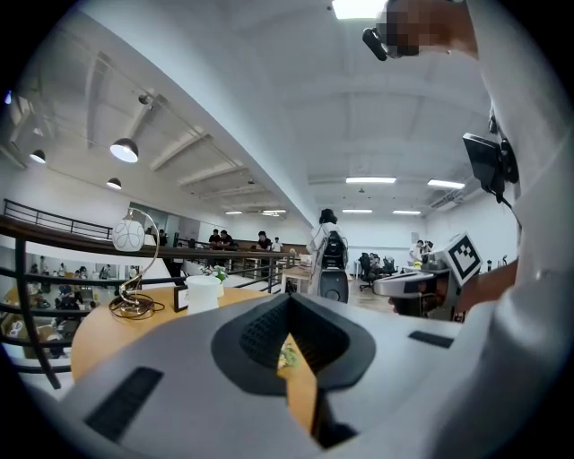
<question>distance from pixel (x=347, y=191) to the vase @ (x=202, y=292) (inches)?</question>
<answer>201.7 inches</answer>
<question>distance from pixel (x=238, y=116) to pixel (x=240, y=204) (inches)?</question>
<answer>211.0 inches</answer>
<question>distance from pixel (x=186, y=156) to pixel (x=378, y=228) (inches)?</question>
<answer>298.8 inches</answer>
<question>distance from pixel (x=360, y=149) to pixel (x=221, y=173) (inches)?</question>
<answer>162.7 inches</answer>
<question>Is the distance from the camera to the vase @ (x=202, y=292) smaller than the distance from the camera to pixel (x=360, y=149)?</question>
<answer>yes</answer>
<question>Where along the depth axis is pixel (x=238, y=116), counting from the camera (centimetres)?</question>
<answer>115.4 centimetres</answer>
